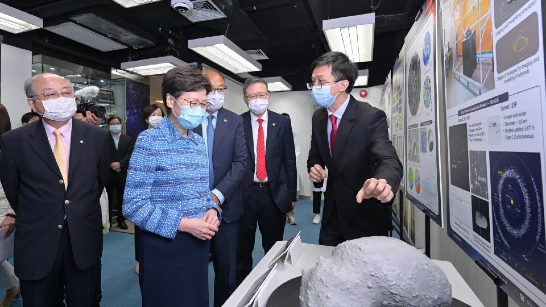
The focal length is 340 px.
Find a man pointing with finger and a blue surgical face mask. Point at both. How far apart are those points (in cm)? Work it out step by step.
Man pointing with finger: at (350, 155), depth ≈ 146.5 cm
Blue surgical face mask: at (190, 116), depth ≈ 134.2 cm
Difference in the image plane ≈ 67.1 cm
Depth difference = 146.5 − 134.2 = 12.3 cm
Distance = √(difference in the image plane² + depth difference²) = √(67.1² + 12.3²) = 68.2 cm
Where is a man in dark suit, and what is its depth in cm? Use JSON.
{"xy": [265, 175], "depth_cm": 200.2}
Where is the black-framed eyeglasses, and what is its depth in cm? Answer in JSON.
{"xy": [55, 95], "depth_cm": 150.3}
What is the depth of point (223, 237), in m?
1.635
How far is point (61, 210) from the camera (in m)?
1.437
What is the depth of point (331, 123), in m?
1.617
